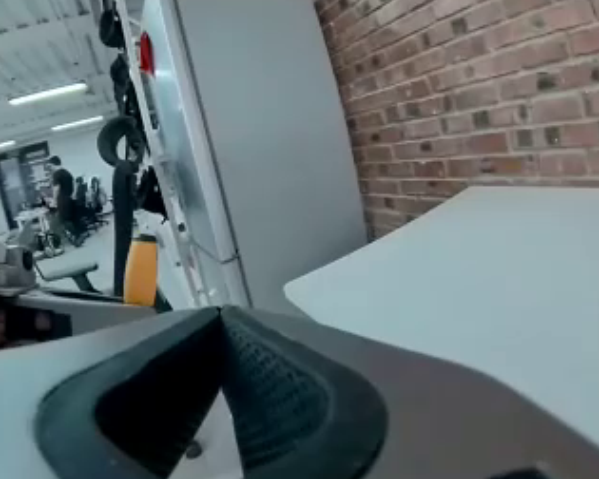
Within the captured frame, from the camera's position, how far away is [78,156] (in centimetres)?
343.2

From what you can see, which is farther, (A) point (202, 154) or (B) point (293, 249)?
(B) point (293, 249)

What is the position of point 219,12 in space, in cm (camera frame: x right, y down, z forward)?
(-20.0, -64.8, 63.3)

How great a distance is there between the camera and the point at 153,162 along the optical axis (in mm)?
1104

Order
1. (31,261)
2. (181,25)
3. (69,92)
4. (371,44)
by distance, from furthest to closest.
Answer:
(69,92)
(371,44)
(181,25)
(31,261)

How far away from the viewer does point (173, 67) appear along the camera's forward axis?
1.988 feet

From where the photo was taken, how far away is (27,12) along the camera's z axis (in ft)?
4.531

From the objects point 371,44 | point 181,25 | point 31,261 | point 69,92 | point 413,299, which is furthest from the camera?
point 69,92

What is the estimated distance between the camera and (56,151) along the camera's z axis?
3.200 meters

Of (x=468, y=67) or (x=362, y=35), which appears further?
(x=362, y=35)

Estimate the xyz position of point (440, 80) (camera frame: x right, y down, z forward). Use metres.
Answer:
(0.404, -0.400, 0.698)

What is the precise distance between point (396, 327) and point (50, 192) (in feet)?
16.236

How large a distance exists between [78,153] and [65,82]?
1138 millimetres

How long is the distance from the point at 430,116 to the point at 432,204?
0.871ft

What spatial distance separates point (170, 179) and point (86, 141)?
3.798 m

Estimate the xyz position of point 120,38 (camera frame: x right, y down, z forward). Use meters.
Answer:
(-0.772, -0.882, 0.899)

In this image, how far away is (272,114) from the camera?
2.611ft

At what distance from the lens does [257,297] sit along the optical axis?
89.4cm

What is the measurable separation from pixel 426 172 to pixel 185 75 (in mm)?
763

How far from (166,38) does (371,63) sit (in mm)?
653

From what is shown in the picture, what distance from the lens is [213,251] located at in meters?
0.832

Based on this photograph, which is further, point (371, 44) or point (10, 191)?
point (10, 191)

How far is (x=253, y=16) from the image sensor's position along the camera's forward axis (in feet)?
2.278
